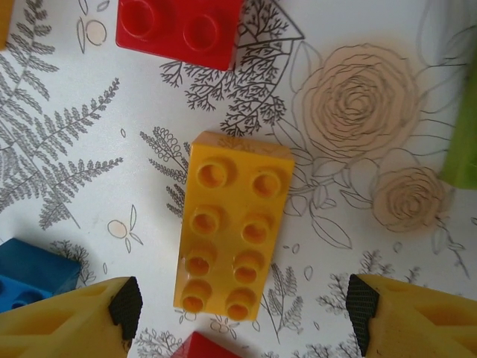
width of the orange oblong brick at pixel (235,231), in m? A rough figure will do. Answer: Approximately 0.03 m
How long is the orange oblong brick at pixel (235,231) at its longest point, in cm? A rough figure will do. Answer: Approximately 6 cm
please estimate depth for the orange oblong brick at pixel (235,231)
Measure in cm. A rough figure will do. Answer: Approximately 10 cm
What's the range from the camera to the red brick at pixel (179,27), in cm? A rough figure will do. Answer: Approximately 7 cm
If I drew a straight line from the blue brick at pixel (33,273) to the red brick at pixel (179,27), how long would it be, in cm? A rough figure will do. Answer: Approximately 11 cm
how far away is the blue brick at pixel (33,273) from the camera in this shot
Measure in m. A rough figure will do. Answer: Approximately 0.11 m
